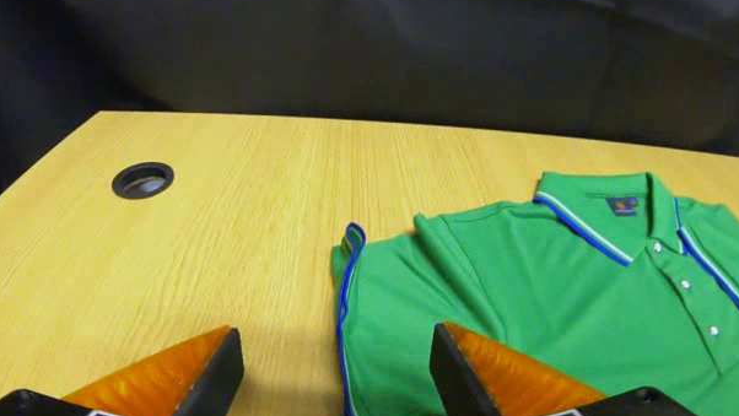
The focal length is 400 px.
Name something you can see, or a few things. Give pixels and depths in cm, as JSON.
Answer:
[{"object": "green polo shirt", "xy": [608, 303], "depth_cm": 20.2}, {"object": "wooden table", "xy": [154, 266], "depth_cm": 19.5}]

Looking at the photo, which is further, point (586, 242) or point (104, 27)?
point (104, 27)

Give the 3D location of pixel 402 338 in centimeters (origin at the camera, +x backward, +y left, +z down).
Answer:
(-18.3, -1.6, 7.3)

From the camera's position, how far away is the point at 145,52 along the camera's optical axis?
32.2 cm

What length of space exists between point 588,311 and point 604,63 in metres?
0.313

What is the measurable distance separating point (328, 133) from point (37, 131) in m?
0.377

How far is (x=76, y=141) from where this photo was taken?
0.296 m

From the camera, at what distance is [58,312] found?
6.01 inches

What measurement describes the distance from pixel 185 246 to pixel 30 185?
17.4cm

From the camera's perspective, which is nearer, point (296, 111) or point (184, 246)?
point (184, 246)

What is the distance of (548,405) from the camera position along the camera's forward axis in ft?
0.291

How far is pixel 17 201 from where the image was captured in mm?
214

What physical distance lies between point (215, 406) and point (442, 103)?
0.360m

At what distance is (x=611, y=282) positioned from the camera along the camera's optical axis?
21.8cm

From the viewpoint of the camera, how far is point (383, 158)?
32.4cm

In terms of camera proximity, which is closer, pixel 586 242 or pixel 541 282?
pixel 541 282

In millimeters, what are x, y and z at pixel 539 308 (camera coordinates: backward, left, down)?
(-202, -96, 66)

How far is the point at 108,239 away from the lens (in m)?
0.206
